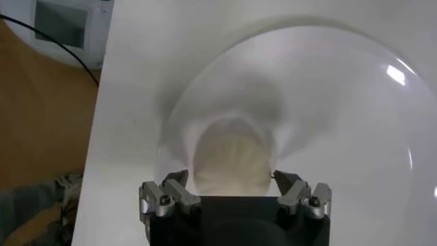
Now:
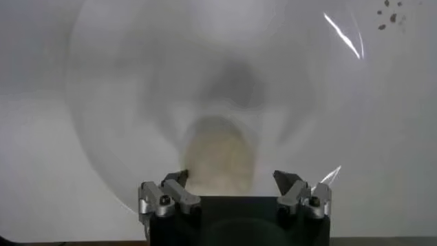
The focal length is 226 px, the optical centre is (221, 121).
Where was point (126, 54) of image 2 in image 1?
[210, 134]
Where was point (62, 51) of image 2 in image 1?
[153, 125]
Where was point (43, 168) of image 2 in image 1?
[119, 230]
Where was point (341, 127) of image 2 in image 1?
[419, 225]
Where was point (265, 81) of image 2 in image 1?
[340, 169]
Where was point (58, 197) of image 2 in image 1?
out of view
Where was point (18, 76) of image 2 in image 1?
[113, 144]
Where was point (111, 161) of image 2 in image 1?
hidden
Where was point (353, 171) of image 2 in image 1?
out of view
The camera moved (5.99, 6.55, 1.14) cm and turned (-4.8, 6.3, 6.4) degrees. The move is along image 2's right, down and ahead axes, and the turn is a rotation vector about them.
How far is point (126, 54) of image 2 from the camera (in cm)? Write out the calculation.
In image 1: (210, 134)
Lens distortion: small
Corrected for the turn = (210, 134) rotated by (4.8, -6.3, -6.4) degrees = (185, 118)
Shift in y = 118 - 54 = 64 px
Pixels from centre = 118 - 121 = -3 px
Depth = (focal length * move down - pixels from centre * move ahead) / shift = (226 * 6.55 - (-3) * 1.14) / 64 = (1480.3 - (-3.42)) / 64 = 1483.72 / 64 = 23.2 cm
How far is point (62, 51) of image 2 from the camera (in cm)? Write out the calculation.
In image 1: (153, 125)
Lens distortion: small
Corrected for the turn = (153, 125) rotated by (4.8, -6.3, -6.4) degrees = (125, 115)
Shift in y = 115 - 51 = 64 px
Pixels from centre = 115 - 121 = -6 px
Depth = (focal length * move down - pixels from centre * move ahead) / shift = (226 * 6.55 - (-6) * 1.14) / 64 = (1480.3 - (-6.84)) / 64 = 1487.14 / 64 = 23.2 cm
